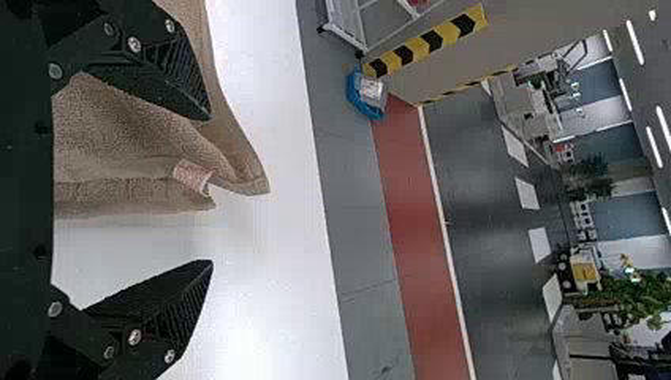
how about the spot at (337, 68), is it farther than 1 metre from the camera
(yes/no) Yes.
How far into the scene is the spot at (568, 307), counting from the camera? 6.74 metres.
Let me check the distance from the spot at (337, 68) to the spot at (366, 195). 0.78 metres.
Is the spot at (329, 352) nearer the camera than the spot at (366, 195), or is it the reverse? The spot at (329, 352).
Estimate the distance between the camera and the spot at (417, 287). 2.22 metres.
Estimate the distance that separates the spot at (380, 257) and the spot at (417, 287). 0.45 metres.
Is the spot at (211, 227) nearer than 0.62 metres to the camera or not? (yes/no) Yes.
